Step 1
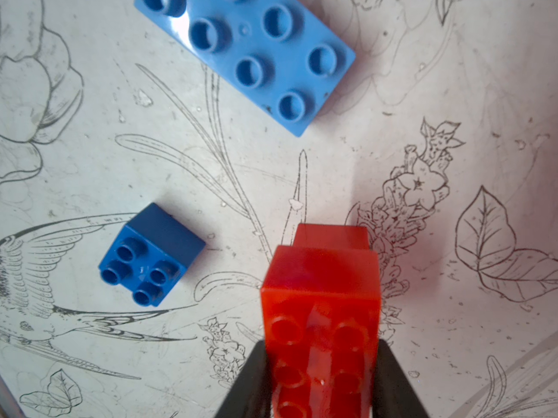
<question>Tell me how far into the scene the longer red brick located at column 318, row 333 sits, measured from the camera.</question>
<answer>7.9 cm</answer>
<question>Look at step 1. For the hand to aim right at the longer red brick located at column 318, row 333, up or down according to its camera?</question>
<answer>up</answer>
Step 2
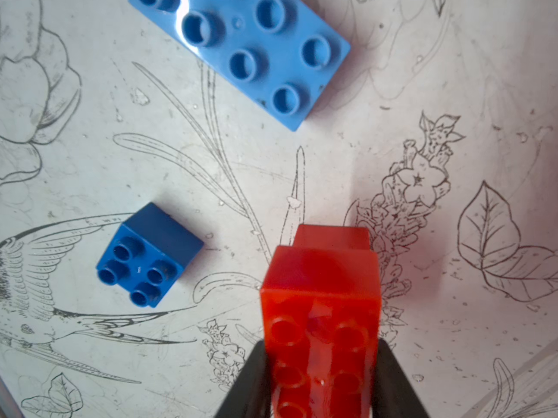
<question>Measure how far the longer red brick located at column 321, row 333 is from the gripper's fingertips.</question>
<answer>2.2 cm</answer>
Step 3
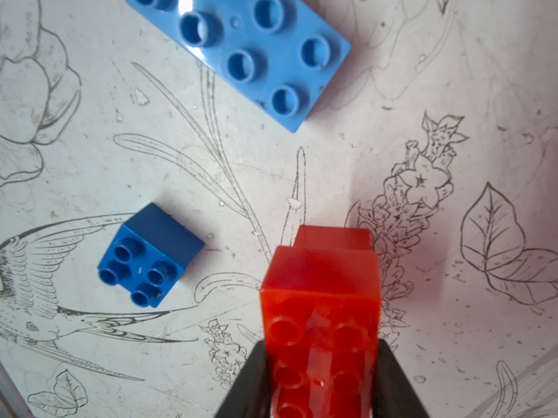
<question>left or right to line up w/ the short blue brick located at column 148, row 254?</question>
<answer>left</answer>
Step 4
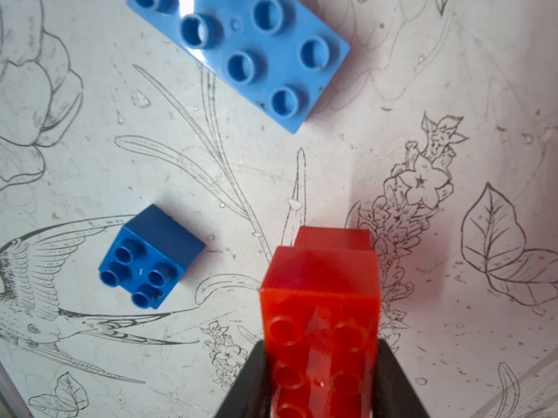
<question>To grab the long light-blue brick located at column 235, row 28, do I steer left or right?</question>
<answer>left</answer>
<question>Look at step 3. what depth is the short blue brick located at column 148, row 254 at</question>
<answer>12.7 cm</answer>
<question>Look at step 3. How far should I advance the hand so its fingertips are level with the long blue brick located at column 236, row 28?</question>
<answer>3.6 cm</answer>
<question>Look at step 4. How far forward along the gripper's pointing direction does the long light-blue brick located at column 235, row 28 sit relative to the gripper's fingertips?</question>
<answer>3.6 cm</answer>
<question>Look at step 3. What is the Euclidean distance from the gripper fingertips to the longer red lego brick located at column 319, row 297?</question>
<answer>3.3 cm</answer>
